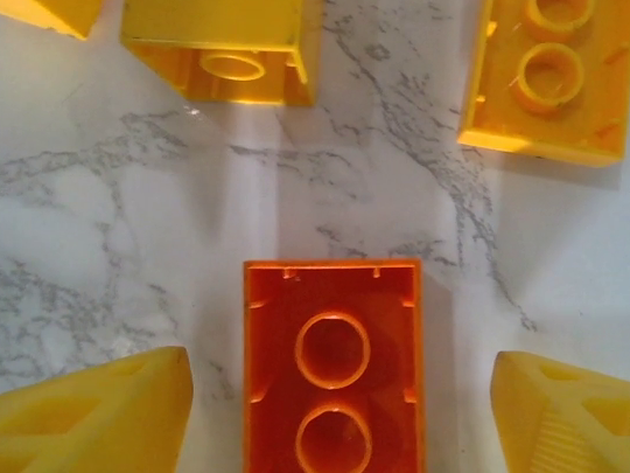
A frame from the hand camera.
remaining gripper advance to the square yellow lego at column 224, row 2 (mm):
15
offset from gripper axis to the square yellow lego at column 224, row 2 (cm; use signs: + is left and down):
[2.0, -6.9]
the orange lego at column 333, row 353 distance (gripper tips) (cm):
1.0
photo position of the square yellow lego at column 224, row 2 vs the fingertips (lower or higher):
higher
